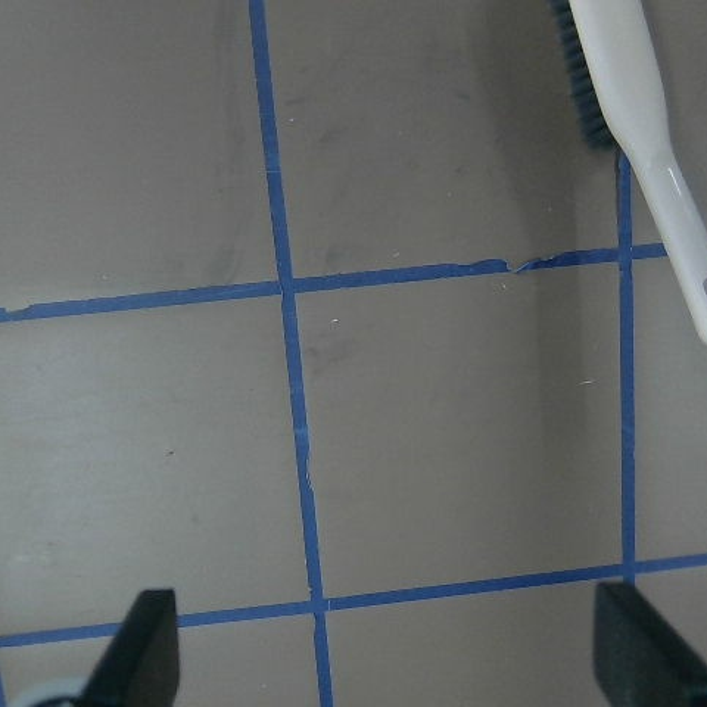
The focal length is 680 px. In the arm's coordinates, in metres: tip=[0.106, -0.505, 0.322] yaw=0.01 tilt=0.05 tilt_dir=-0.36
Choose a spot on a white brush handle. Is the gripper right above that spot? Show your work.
White brush handle: at (611, 25)
Spot straight below the gripper: (329, 385)
Offset right in the picture ≈ 0.168 m
Offset up in the picture ≈ 0.221 m
Picture right, in the arm's axes = (cos(yaw), sin(yaw)) = (cos(0.01), sin(0.01)) = (1.000, 0.010)
Picture up, in the arm's axes = (-sin(yaw), cos(yaw)) = (-0.010, 1.000)
Move = offset right × picture right + offset up × picture up = 0.168 × (1.000, 0.010) + 0.221 × (-0.010, 1.000) = (0.166, 0.223) m
New position = tip + move = (0.106, -0.505) + (0.166, 0.223) = (0.272, -0.282) m
Length of the move = √(0.166² + 0.223²) = 0.278 m
Lined up (within 0.02 m)? 0.278 ≥ 0.02, so no
